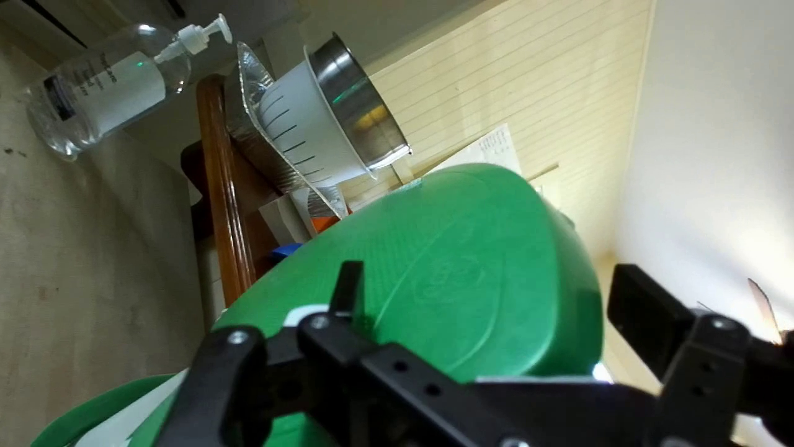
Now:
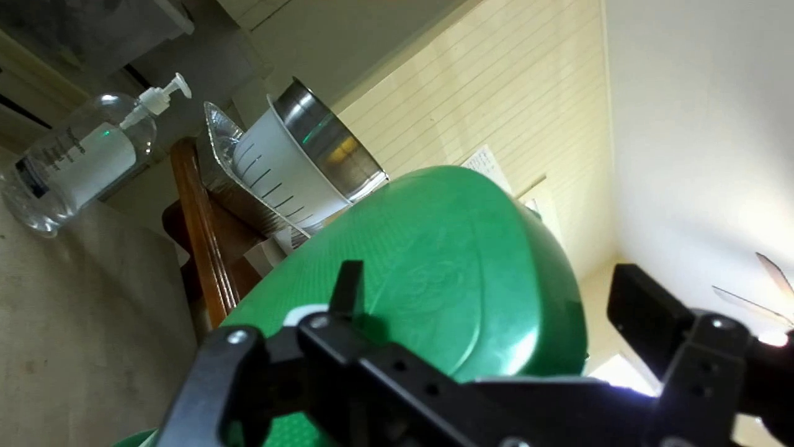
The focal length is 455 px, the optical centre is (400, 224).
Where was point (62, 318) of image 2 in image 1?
[76, 246]
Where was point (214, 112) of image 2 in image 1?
[246, 53]
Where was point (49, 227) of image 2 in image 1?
[70, 150]
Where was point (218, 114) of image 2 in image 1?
[250, 56]
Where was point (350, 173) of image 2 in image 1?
[375, 142]
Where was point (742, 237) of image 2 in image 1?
[738, 260]
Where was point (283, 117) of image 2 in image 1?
[317, 72]
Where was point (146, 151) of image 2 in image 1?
[178, 90]
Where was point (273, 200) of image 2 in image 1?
[294, 156]
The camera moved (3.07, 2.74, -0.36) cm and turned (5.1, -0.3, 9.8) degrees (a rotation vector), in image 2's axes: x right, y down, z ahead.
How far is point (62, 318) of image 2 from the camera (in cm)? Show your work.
Match in image 1: (76, 246)
Lens distortion: small
Corrected for the turn = (76, 246) rotated by (-5.1, 0.3, -9.8) degrees = (87, 342)
Disparity in x = 87 - 62 = 25 px
Pixels from centre = 87 - 400 = -313 px
Depth = (focal length * move right - pixels from centre * move ahead) / disparity = (455 * 3.07 - (-313) * (-0.36)) / 25 = (1396.85 - 112.68) / 25 = 1284.17 / 25 = 51.4 cm
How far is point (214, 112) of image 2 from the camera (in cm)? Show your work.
Match in image 1: (246, 53)
Lens distortion: small
Corrected for the turn = (246, 53) rotated by (-5.1, 0.3, -9.8) degrees = (230, 125)
Disparity in x = 230 - 214 = 16 px
Pixels from centre = 230 - 400 = -170 px
Depth = (focal length * move right - pixels from centre * move ahead) / disparity = (455 * 3.07 - (-170) * (-0.36)) / 16 = (1396.85 - 61.2) / 16 = 1335.65 / 16 = 83.5 cm
